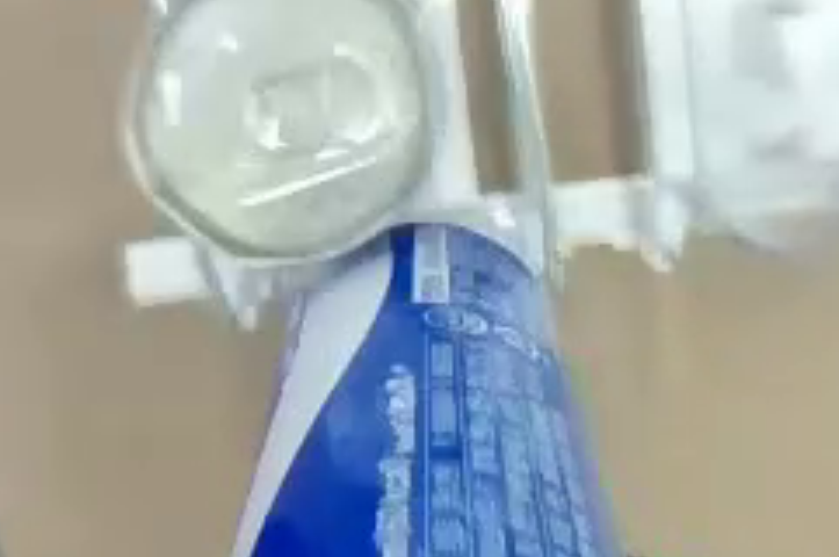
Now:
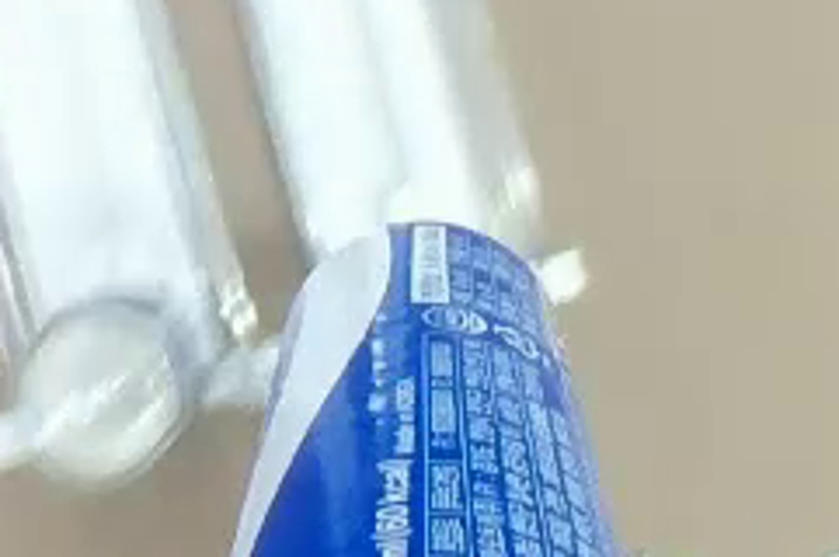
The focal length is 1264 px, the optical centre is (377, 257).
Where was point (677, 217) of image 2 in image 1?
out of view
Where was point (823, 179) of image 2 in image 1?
out of view
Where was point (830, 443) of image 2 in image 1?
out of view
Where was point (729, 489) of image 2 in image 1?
out of view
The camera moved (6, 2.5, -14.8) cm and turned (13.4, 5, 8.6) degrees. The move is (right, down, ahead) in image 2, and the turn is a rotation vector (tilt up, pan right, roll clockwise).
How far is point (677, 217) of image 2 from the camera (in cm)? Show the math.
In image 1: out of view, so can't triangulate
Estimated depth ≈ 52.1 cm
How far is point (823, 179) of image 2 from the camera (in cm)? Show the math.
In image 1: out of view, so can't triangulate
Estimated depth ≈ 52.8 cm
